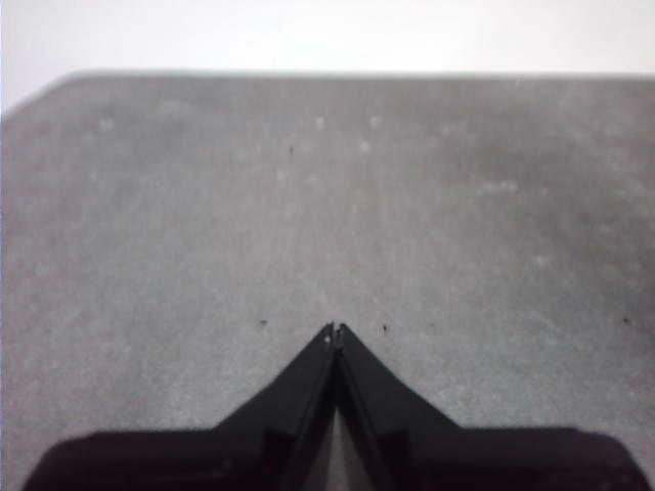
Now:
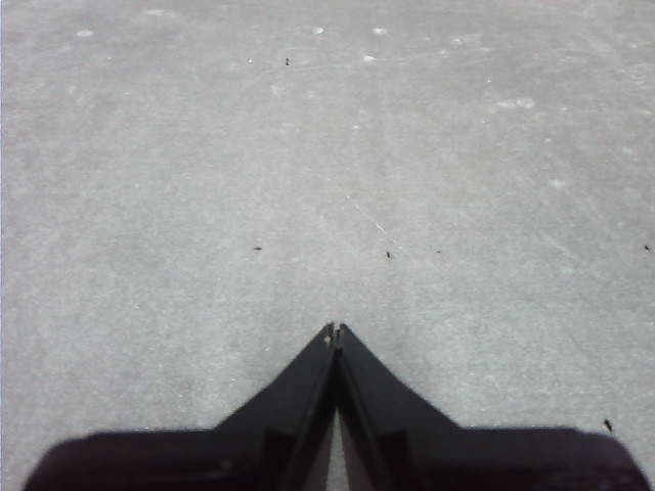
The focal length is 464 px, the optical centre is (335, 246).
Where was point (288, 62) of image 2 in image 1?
[292, 150]
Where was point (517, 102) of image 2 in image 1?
[501, 184]
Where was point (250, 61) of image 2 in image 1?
[258, 149]
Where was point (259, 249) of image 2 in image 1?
[265, 322]
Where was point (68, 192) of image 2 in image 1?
[88, 271]
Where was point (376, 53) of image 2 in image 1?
[372, 141]
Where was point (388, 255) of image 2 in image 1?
[384, 328]
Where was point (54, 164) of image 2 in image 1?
[77, 244]
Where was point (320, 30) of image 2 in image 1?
[321, 120]
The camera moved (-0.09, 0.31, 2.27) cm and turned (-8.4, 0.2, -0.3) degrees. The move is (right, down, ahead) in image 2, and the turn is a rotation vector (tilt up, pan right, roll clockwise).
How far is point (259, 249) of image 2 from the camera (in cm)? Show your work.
Same point in image 1: (265, 322)
Lens distortion: small
Corrected for the turn = (265, 322) rotated by (8.4, -0.2, 0.3) degrees = (264, 253)
Disparity in x = 264 - 259 = 5 px, too small to triangulate
Estimated depth ≈ 25.8 cm
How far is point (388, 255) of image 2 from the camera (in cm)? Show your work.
Same point in image 1: (384, 328)
Lens distortion: small
Corrected for the turn = (384, 328) rotated by (8.4, -0.2, 0.3) degrees = (381, 259)
Disparity in x = 381 - 388 = -7 px, too small to triangulate
Estimated depth ≈ 25.5 cm
